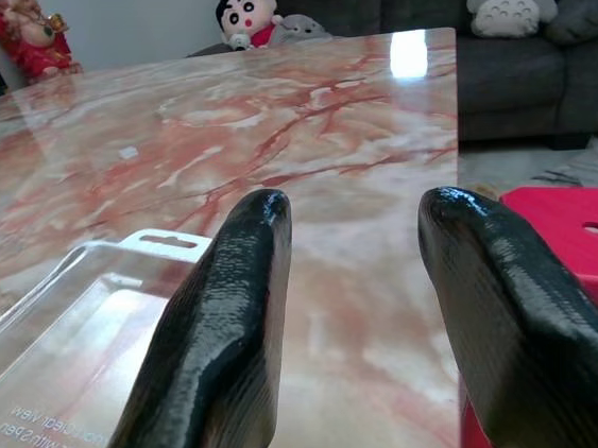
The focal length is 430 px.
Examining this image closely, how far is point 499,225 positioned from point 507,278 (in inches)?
0.49

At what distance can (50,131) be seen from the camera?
55.2 centimetres

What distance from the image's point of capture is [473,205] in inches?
3.12

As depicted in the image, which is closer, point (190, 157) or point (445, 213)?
point (445, 213)

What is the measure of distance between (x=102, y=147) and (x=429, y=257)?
0.435m

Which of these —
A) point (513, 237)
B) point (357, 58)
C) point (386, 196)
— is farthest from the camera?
point (357, 58)

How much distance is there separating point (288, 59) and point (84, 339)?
56.3 cm

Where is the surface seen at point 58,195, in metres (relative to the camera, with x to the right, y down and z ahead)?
(-0.201, -0.024, 0.361)

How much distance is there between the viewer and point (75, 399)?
0.563 ft

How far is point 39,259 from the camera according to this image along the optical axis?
0.272 meters

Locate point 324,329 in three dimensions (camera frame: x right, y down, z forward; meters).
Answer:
(0.011, 0.044, 0.181)

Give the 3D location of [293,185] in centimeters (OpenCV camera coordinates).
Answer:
(-0.4, -2.7, 29.8)

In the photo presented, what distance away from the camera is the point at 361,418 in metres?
0.144

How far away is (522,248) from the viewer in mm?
65

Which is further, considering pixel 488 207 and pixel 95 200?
pixel 95 200

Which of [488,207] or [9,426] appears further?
[9,426]

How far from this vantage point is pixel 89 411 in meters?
0.165

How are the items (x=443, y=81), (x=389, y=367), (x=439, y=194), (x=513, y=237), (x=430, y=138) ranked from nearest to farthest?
(x=513, y=237), (x=439, y=194), (x=389, y=367), (x=430, y=138), (x=443, y=81)

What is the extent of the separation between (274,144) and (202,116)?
5.84 inches

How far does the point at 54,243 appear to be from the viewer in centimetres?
28.7

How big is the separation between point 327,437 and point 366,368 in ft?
0.100

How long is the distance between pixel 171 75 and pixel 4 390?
25.26 inches

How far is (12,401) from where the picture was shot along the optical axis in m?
0.176
